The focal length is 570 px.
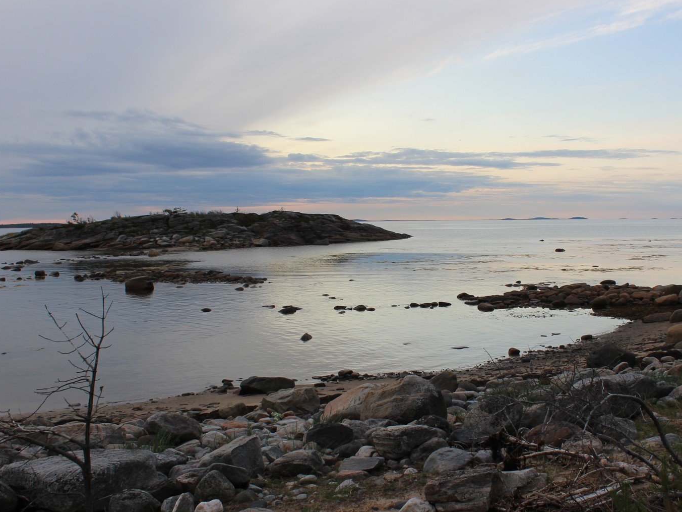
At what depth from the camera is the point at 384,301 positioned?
25.7 m

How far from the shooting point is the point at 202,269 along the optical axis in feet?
140

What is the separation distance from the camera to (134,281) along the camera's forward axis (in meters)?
31.3

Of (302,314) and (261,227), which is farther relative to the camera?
(261,227)

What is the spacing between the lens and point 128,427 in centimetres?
809

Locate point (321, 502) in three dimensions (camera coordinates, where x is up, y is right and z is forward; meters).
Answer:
(-2.13, -0.16, 4.93)

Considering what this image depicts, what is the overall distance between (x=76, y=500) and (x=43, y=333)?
54.9 ft

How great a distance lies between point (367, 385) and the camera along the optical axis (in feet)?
30.1

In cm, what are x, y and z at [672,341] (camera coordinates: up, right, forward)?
(-226, 878, 1445)

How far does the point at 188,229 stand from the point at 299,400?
69.5 meters

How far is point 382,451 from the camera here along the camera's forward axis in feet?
20.1

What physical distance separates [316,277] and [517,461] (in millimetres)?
32247

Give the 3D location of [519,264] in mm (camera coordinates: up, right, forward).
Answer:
(-668, 14601, 45649)

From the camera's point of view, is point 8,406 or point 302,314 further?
point 302,314

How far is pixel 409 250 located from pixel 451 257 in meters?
13.3

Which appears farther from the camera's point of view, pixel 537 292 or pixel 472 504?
pixel 537 292

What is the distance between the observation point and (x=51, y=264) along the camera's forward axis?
49.6 m

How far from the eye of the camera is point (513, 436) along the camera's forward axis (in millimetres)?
5779

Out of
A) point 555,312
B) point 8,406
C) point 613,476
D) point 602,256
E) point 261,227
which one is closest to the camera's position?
point 613,476

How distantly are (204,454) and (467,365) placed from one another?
28.3 ft

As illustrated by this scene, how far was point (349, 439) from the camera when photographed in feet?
21.8

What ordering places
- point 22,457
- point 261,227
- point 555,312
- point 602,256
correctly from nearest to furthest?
point 22,457 → point 555,312 → point 602,256 → point 261,227

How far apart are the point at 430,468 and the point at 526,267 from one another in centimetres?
3874
